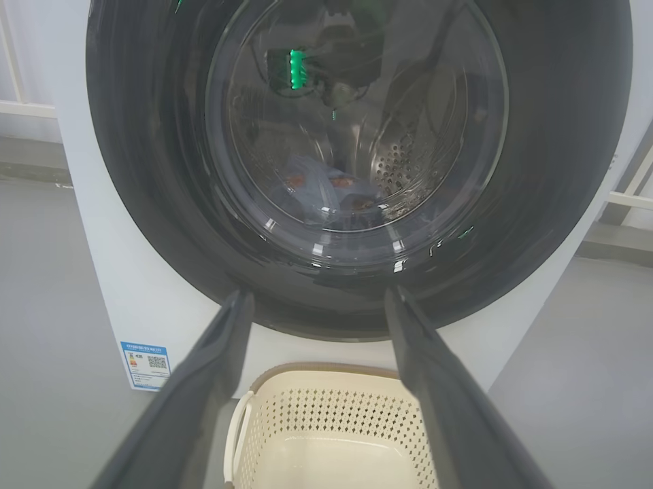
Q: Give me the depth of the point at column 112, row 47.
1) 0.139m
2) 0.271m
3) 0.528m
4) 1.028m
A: 2
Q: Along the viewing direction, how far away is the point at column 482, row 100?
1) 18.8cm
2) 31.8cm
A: 2
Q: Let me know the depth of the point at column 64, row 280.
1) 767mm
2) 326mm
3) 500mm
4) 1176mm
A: 1
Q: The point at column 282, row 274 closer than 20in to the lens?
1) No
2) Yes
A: 2
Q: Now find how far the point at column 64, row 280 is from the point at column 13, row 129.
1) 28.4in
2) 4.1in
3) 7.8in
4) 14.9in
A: 1
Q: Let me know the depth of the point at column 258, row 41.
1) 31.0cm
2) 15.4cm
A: 1
